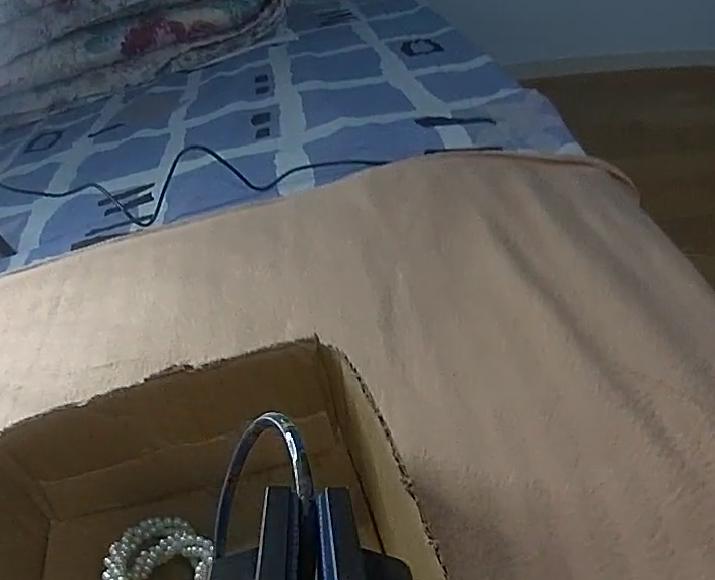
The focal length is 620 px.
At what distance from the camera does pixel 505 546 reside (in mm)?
230

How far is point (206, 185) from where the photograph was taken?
1.889 ft

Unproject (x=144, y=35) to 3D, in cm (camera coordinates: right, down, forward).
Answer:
(-34.9, -43.8, 94.1)

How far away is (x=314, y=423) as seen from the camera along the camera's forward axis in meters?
0.27

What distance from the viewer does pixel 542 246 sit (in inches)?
15.28

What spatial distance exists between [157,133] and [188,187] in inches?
8.64

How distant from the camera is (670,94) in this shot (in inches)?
55.37

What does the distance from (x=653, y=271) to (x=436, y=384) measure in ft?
0.55

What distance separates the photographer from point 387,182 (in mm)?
475

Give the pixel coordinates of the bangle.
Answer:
(276, 446)

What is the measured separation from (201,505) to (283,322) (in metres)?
0.13

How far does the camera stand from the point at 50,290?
444mm

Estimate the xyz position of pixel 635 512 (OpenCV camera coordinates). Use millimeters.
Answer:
(119, 90, 229)

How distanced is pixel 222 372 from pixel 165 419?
35mm

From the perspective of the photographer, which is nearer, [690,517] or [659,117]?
[690,517]

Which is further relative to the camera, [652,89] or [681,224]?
[652,89]

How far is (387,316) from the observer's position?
1.174 ft

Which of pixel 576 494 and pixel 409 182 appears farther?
pixel 409 182
